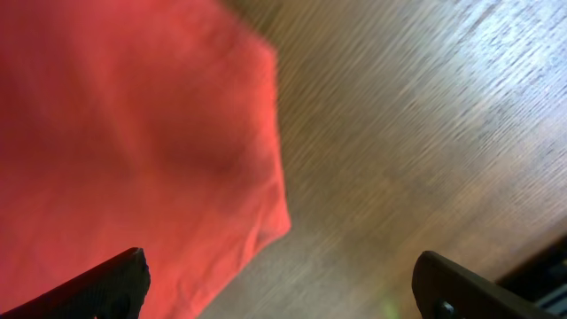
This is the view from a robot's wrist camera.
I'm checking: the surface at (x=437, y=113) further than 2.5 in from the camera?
yes
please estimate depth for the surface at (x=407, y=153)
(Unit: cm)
15.9 cm
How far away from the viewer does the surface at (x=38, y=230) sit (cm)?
17.8 cm
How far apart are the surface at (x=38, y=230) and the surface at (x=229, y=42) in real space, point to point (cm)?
16.9 cm
